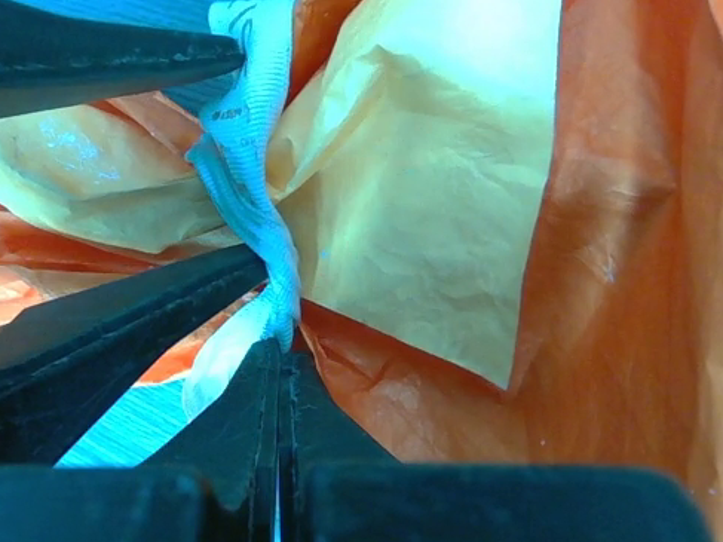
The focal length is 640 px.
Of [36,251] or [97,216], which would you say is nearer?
[97,216]

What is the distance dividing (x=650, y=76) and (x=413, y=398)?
8.4 centimetres

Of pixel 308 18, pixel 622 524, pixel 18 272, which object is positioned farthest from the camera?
pixel 18 272

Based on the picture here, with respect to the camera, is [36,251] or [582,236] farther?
[36,251]

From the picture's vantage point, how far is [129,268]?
165 millimetres

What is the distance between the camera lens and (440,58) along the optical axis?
0.11 m

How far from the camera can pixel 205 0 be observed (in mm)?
183

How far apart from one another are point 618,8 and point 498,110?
0.05 meters

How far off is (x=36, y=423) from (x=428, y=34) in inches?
3.49

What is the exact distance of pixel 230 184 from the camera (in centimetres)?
13.3

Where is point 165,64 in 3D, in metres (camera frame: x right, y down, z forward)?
(-0.036, -0.037, 0.114)

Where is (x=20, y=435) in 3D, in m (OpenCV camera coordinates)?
(-0.050, 0.024, 0.088)

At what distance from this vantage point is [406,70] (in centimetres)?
11.3

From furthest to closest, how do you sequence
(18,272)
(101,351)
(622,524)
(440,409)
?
1. (18,272)
2. (440,409)
3. (101,351)
4. (622,524)

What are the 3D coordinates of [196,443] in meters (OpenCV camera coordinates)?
(-0.023, 0.024, 0.086)

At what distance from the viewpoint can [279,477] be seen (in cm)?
7.7

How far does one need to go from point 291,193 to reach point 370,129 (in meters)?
0.02

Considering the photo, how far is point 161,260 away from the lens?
159mm

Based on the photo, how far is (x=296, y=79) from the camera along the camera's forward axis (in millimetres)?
131

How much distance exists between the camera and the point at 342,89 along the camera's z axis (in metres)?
0.12

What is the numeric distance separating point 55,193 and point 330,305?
7.6cm

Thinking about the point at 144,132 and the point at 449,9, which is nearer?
the point at 449,9

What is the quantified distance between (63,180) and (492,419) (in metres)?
0.12
